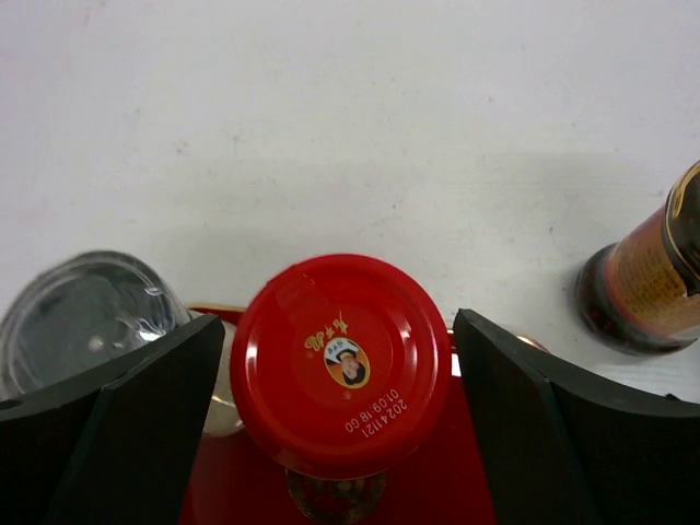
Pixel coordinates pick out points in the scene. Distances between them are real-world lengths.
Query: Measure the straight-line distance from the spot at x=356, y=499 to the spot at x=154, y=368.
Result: 176 mm
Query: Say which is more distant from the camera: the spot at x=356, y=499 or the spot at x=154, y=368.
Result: the spot at x=356, y=499
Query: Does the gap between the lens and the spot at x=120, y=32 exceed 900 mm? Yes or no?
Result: no
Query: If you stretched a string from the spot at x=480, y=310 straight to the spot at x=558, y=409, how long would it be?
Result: 194 mm
